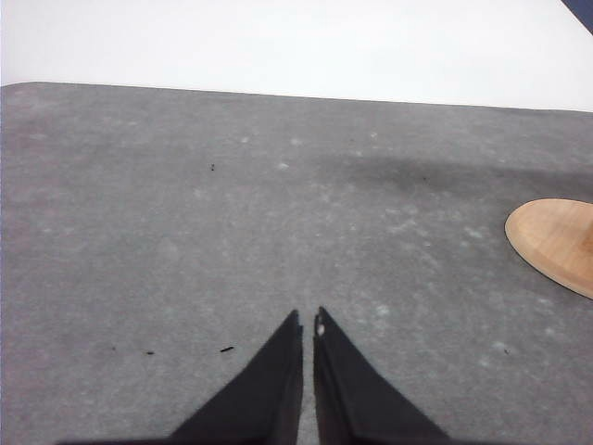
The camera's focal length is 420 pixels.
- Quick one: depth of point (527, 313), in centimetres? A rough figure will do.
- Roughly 30 cm.
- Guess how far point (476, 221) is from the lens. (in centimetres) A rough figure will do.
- Somewhere near 40 cm.
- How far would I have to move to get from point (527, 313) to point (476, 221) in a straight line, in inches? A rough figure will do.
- approx 5 in
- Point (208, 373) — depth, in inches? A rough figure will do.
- 9 in.
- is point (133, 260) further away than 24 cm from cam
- yes
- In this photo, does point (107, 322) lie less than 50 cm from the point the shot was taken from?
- yes
